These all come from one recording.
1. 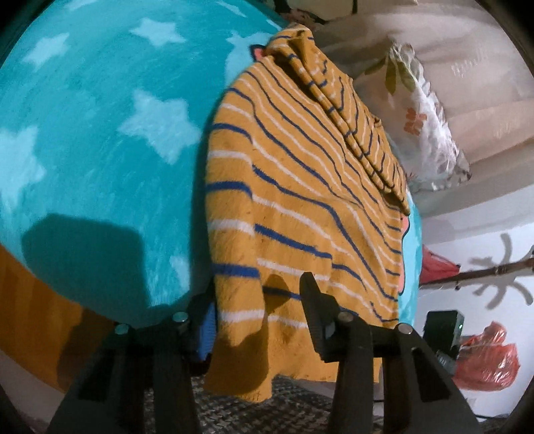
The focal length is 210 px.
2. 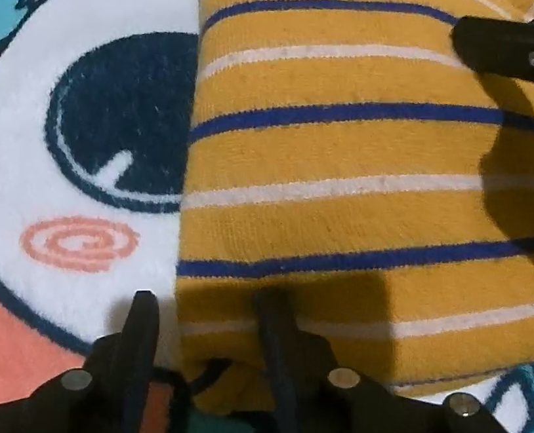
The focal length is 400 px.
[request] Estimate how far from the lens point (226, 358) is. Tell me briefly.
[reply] About 11.6 cm.
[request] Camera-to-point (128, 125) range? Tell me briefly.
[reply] It's 15.8 cm away.
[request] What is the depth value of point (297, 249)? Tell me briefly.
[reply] 10.6 cm from the camera.
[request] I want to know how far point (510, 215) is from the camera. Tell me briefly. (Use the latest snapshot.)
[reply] It's 10.7 cm away.
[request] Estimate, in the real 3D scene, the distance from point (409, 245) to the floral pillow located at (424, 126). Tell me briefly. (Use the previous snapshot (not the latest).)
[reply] 31.0 cm or so.
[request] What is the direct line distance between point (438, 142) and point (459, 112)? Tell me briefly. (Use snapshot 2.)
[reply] Roughly 1.3 cm.
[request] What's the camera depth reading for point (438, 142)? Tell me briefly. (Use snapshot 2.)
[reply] I'd estimate 10.7 cm.
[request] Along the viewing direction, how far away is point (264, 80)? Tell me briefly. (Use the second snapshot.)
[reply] Maybe 11.1 cm.
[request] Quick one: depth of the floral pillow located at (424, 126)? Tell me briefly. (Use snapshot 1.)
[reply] Estimated at 34.2 cm.
